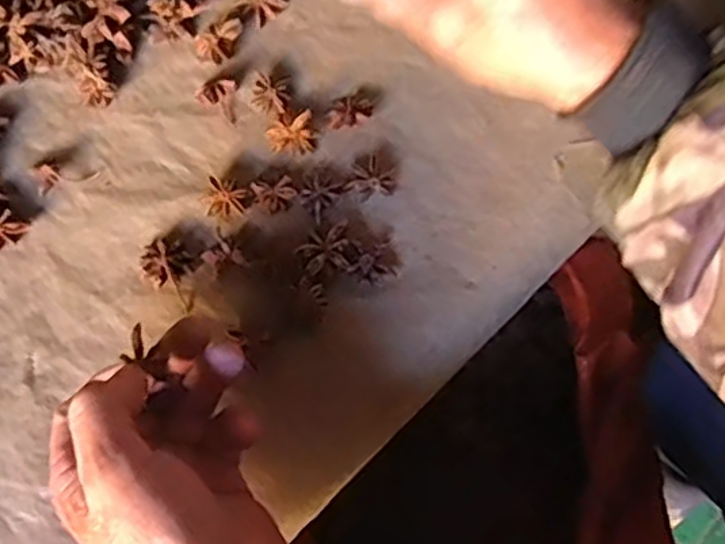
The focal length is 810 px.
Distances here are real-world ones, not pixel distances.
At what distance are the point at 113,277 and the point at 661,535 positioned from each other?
39.4 cm

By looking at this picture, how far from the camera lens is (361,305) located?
0.40 meters

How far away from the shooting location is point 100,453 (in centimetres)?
27.7

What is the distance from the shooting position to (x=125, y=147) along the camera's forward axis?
433mm

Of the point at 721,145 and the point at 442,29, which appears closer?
the point at 721,145

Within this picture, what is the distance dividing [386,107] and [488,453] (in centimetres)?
30.2

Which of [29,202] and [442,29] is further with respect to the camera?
[29,202]

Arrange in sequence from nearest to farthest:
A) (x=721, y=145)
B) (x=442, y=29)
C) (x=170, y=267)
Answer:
(x=721, y=145) < (x=442, y=29) < (x=170, y=267)

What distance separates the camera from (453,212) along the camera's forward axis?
1.402 ft

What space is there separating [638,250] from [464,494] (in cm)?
27.8

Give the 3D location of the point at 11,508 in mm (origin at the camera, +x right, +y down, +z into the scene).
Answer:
(-164, 110, 366)

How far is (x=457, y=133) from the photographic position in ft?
1.46

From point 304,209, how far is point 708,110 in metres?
0.19

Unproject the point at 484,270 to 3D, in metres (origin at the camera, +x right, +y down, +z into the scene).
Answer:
(0.062, 0.000, 0.414)

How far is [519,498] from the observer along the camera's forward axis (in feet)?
1.98

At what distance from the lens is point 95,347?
395 mm

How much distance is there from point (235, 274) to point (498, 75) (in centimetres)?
15.9

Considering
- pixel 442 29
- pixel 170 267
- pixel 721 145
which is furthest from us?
pixel 170 267

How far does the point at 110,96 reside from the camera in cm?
44.0

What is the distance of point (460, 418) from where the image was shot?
25.12 inches

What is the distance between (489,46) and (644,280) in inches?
5.88

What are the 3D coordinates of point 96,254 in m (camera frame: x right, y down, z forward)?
(-0.136, -0.008, 0.413)
